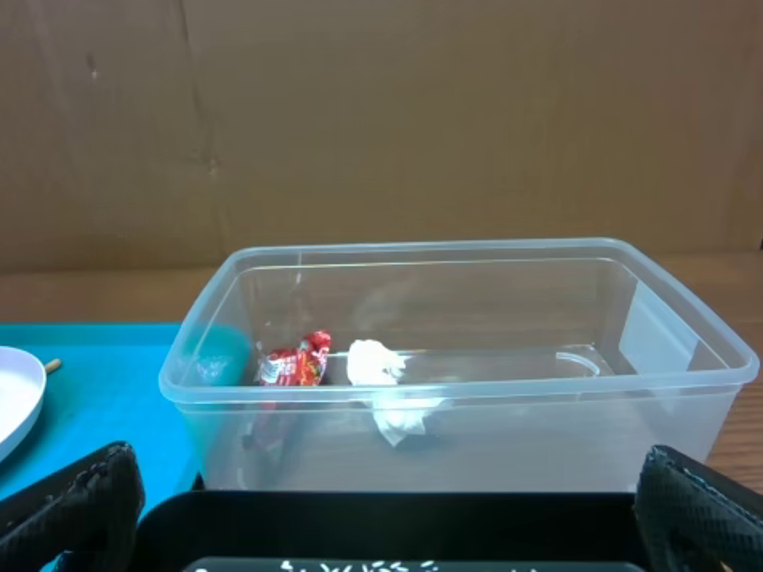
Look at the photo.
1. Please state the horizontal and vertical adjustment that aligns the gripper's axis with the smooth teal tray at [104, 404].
The sideways and vertical offset from the gripper's axis to the smooth teal tray at [104, 404] is 0.217 meters left and 0.179 meters down.
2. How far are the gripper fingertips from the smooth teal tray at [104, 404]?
Straight-line range from the fingertips to the smooth teal tray: 0.374 meters.
